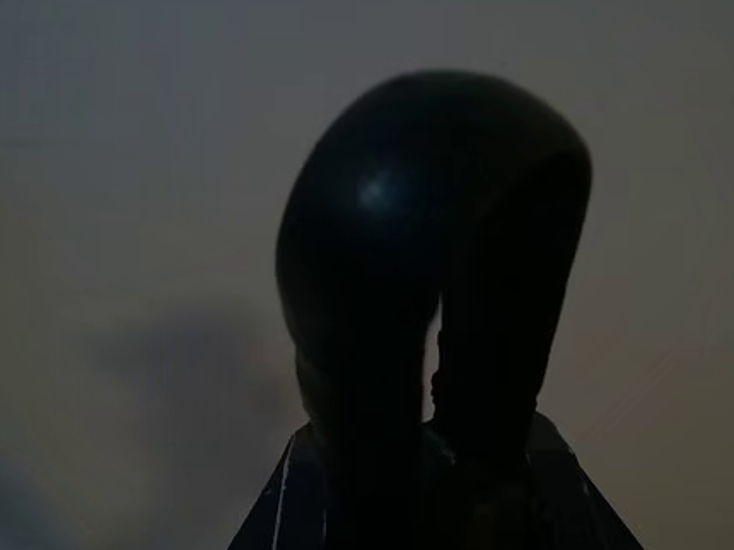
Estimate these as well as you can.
1. Less than 30 millimetres between the lens and the surface at (x=461, y=465)?
[A] Yes [B] No
B
2. How far from the camera would you say the surface at (x=434, y=480) is?
[A] 96 millimetres [B] 136 millimetres [C] 68 millimetres
C
3. Tell me how far into the scene the surface at (x=478, y=504) sits, measured from the camera.
[A] 32 millimetres [B] 71 millimetres
B
4. What is the true 3D distance from the surface at (x=478, y=504) to the surface at (x=478, y=545)?
5 millimetres
5. Quick one: depth of the surface at (x=326, y=441)?
[A] 126 millimetres [B] 496 millimetres [C] 250 millimetres [D] 63 millimetres
D
6. How much distance lies between the surface at (x=326, y=441) and the surface at (x=434, y=480), point to point?
12 millimetres
